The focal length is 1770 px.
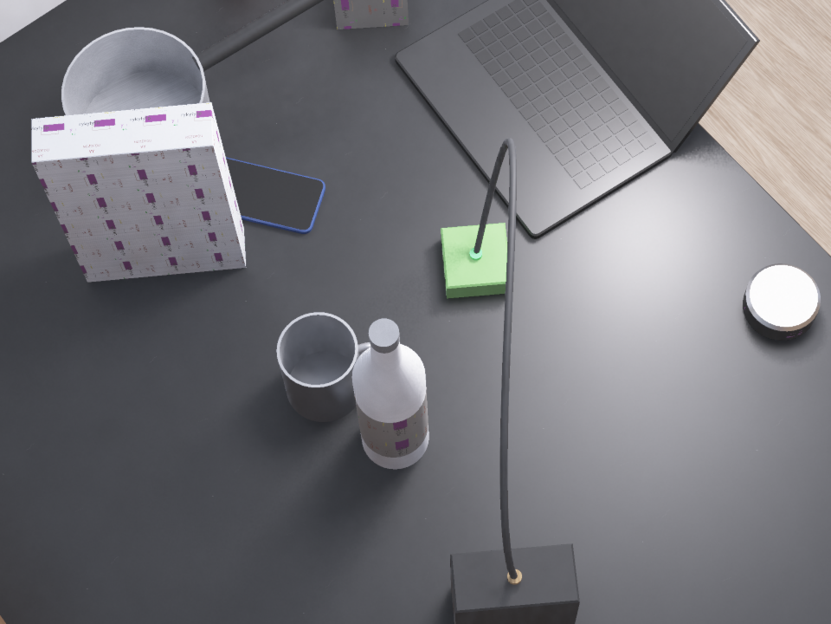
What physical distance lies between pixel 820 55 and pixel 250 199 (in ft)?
5.021

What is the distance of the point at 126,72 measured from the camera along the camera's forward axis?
219.2 cm

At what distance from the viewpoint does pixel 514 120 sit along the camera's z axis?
214.8cm

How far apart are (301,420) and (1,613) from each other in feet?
1.281

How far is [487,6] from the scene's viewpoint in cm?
221.5

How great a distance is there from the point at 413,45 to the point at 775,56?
1.276 metres

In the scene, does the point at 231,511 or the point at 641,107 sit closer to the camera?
the point at 231,511

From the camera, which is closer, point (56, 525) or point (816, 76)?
point (56, 525)

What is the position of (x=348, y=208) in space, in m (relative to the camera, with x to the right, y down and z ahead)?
(-0.080, -0.124, 2.119)

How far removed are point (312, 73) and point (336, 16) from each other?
0.076 meters

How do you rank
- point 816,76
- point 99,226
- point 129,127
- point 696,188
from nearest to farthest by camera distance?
point 129,127
point 99,226
point 696,188
point 816,76

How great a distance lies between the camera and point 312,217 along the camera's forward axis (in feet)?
6.909

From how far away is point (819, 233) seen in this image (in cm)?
312.5

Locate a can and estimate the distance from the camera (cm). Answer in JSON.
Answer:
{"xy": [781, 302], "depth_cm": 201.6}

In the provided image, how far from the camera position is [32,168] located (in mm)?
2153

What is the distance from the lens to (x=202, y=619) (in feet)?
6.305

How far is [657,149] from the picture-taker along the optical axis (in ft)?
6.976

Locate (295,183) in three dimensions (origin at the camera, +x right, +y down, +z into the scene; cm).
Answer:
(-14.4, -15.4, 212.5)

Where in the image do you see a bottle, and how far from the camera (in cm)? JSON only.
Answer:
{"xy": [390, 399], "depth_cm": 180.3}
